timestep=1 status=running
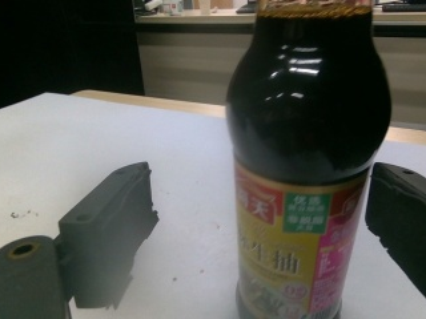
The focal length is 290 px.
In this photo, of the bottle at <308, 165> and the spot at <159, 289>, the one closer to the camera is the bottle at <308, 165>.
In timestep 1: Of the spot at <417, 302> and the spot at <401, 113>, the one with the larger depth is the spot at <401, 113>.
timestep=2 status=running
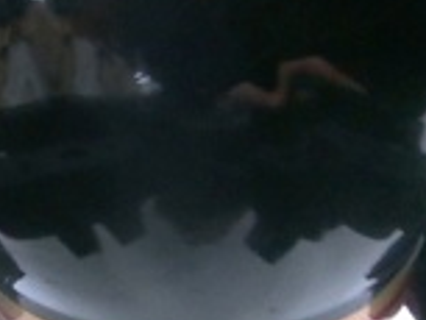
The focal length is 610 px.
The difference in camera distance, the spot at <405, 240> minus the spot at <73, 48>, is two centimetres.
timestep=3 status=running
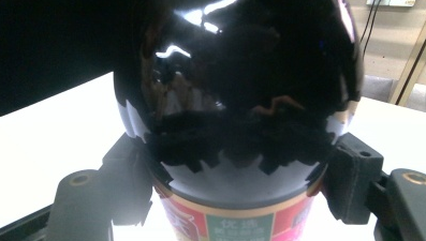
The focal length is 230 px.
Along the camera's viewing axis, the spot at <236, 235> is eight centimetres out.
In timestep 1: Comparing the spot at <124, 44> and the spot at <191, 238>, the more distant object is the spot at <124, 44>.
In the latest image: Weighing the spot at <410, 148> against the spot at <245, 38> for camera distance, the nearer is the spot at <245, 38>.
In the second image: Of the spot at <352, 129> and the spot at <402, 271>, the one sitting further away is the spot at <402, 271>.
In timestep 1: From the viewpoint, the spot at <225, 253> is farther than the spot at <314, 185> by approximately sixteen centimetres.
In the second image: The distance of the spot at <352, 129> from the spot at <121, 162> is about two centimetres.
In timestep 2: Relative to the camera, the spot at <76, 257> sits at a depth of six centimetres.
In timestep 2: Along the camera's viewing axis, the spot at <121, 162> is five centimetres out.
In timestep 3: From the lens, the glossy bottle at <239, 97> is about five centimetres away.
